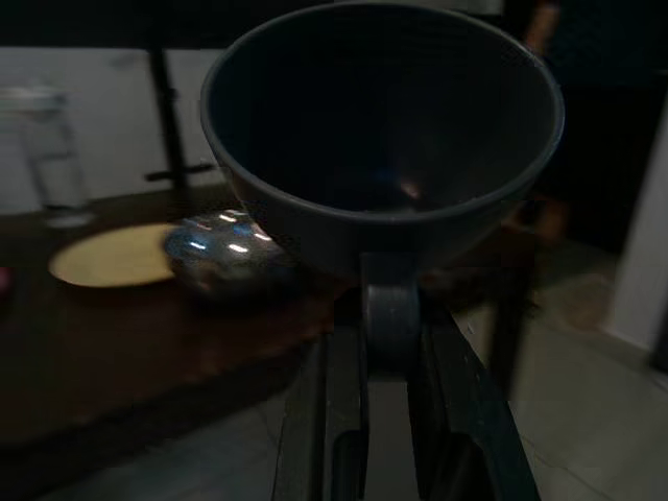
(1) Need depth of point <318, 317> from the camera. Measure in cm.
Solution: Estimated at 44.2 centimeters.
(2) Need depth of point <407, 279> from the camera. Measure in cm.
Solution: Estimated at 8.9 centimeters.
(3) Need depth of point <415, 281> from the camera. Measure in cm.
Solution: Estimated at 9.0 centimeters.
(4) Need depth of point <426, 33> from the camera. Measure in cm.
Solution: Estimated at 13.2 centimeters.
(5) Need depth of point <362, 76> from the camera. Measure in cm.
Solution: Estimated at 14.3 centimeters.
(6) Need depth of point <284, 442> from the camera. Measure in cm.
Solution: Estimated at 6.9 centimeters.
